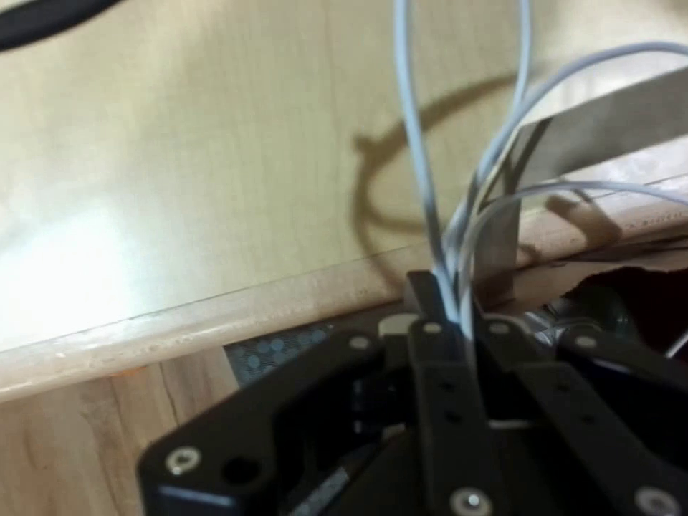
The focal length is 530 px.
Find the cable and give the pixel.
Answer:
[416, 135]

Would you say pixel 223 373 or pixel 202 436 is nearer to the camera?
pixel 202 436

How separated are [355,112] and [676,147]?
15.5 cm

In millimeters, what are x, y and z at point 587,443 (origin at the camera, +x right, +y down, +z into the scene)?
(38, 29, 82)

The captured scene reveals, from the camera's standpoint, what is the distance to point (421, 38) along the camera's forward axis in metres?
0.253

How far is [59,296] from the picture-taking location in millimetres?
254

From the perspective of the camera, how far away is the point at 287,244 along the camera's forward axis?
254 millimetres

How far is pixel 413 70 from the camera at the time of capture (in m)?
0.252

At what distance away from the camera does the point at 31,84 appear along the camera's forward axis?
25.3 cm

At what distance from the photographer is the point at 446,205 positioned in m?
0.253

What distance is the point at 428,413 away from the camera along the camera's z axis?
9.0 cm

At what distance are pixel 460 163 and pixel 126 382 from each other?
958mm

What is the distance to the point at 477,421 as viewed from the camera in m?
0.088

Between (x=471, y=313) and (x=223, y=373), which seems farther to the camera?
(x=223, y=373)

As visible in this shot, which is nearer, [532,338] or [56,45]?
[532,338]

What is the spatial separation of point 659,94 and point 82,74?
0.243m

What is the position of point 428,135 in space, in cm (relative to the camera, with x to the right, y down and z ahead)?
(4.1, -5.9, 25.3)

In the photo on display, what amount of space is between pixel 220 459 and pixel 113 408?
3.508 ft
